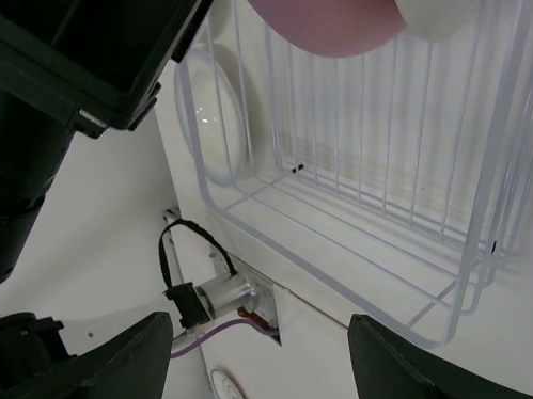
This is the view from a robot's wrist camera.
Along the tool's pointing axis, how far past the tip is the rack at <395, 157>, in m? Looks like 0.230 m.
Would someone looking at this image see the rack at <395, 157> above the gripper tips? Yes.
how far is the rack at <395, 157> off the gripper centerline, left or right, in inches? Estimate: 4.8 in right.
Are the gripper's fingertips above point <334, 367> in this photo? Yes.
